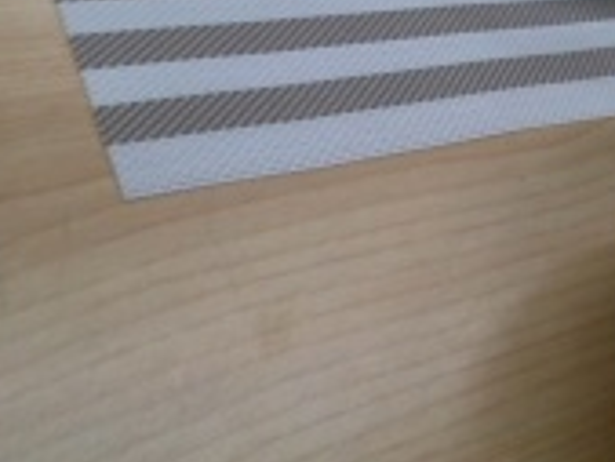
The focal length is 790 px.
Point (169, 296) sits 15.9 centimetres from the camera.
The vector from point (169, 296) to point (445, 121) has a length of 9.4 centimetres.
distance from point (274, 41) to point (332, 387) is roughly 9.4 centimetres
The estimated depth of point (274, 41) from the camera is 20.7 centimetres.
